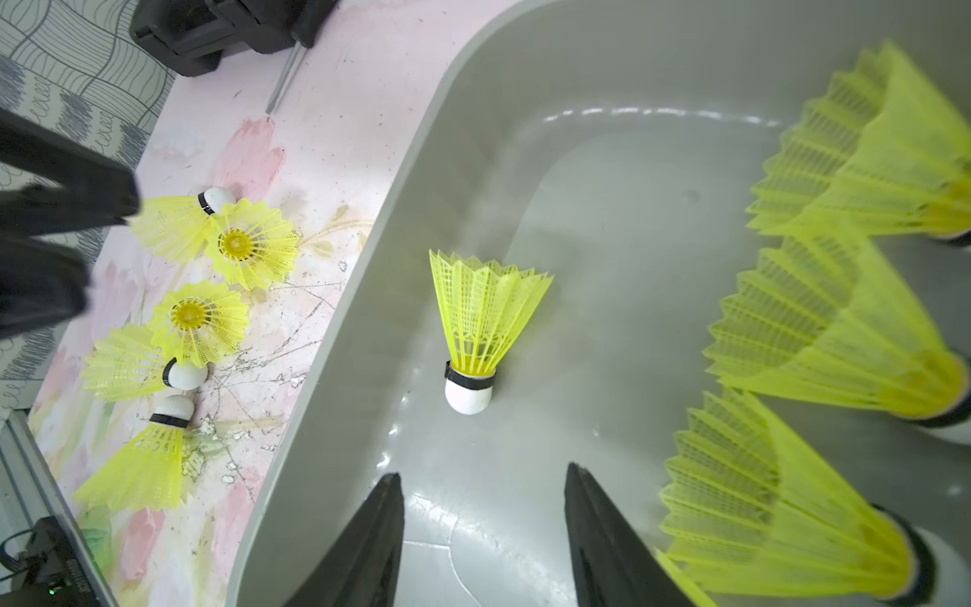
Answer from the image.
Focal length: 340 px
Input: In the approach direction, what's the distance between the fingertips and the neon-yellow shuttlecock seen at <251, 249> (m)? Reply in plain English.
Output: Depth-wise, along the approach, the neon-yellow shuttlecock seen at <251, 249> lies in front of the fingers by 0.208 m.
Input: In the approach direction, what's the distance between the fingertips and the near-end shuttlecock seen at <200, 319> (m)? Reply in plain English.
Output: Depth-wise, along the approach, the near-end shuttlecock seen at <200, 319> lies in front of the fingers by 0.205 m.
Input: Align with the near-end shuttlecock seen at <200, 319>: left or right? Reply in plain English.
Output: To center on the near-end shuttlecock seen at <200, 319>, the arm must translate left.
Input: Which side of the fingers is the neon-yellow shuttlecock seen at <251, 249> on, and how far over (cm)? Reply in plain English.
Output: I need to move sideways to line up with the neon-yellow shuttlecock seen at <251, 249>, and the move is 19.6 cm to the left.
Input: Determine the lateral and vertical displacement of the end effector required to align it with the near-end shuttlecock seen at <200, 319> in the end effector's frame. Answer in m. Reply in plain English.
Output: The alignment correction needed for the near-end shuttlecock seen at <200, 319> in the gripper frame is 0.260 m to the left and 0.068 m down.
